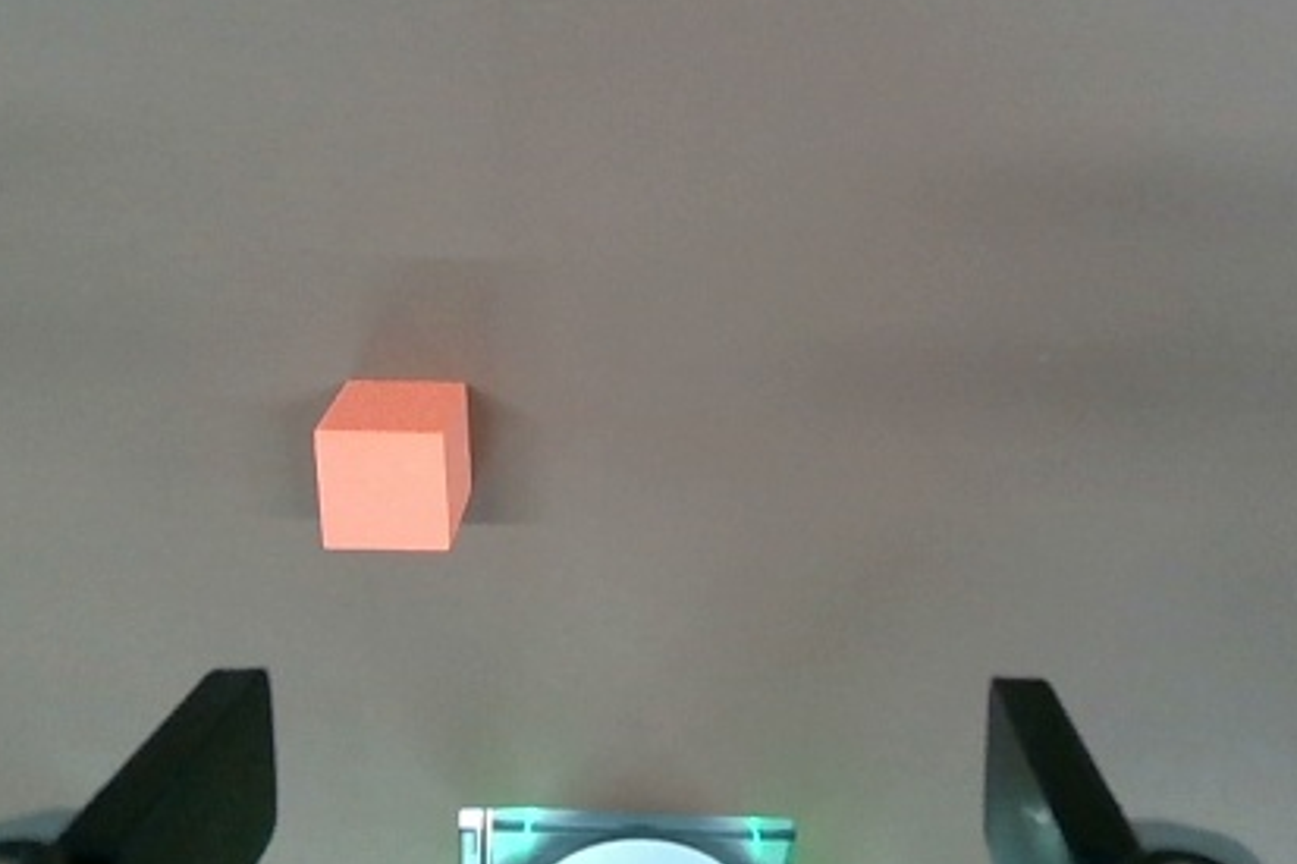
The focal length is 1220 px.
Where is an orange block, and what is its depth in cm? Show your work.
Position in the image: (387, 438)
Edge pixels: (392, 381), (392, 548)
Apparent size = 548 - 381 = 167 px
Physical size ≈ 8.2 cm
Distance = focal length × physical size / apparent size = 1220 × 8.2 / 167 = 59.9 cm
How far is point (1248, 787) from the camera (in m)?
0.714
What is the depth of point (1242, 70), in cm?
57.6
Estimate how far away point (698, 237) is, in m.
0.595
